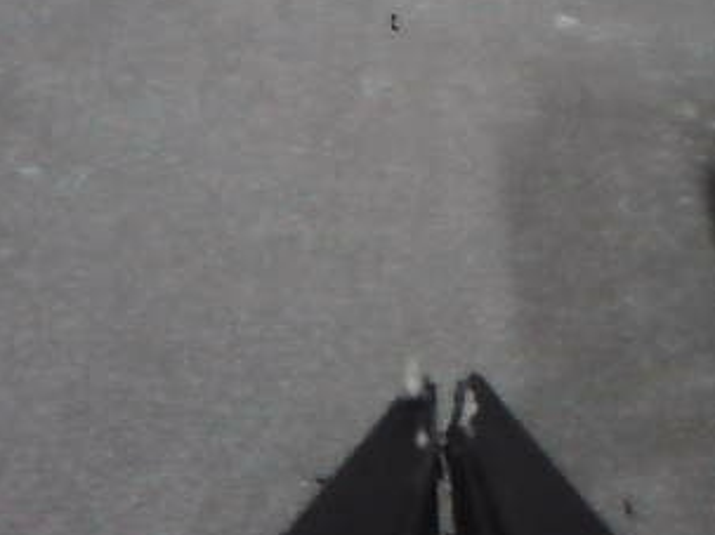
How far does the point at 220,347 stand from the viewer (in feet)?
0.986

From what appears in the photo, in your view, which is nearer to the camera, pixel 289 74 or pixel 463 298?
pixel 463 298

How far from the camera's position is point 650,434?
27.7 centimetres

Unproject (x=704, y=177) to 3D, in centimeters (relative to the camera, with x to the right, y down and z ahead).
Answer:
(12.1, -3.1, 36.6)

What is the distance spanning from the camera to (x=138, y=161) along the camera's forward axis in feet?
1.211

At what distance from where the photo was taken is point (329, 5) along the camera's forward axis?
466 mm

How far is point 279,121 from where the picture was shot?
0.391 meters

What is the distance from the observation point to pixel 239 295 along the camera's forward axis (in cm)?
31.7

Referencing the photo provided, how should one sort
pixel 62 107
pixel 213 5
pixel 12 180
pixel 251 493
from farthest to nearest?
pixel 213 5 → pixel 62 107 → pixel 12 180 → pixel 251 493

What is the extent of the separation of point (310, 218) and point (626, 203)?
0.347 ft

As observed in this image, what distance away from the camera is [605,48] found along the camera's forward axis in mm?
439

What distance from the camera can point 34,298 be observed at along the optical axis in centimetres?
31.5

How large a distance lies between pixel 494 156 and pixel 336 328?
0.104m

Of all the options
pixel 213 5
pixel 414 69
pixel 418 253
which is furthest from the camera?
pixel 213 5

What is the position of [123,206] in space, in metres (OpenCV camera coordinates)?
(-0.074, -0.020, 0.350)

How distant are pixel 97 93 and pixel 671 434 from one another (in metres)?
0.243

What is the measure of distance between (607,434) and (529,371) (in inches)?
1.12

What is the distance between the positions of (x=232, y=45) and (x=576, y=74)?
140mm

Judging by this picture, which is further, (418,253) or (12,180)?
(12,180)

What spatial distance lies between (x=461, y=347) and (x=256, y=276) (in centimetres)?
6.6

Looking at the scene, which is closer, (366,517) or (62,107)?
(366,517)

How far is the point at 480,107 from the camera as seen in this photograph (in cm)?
40.1

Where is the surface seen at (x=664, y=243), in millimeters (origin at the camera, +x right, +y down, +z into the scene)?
(98, -7, 338)
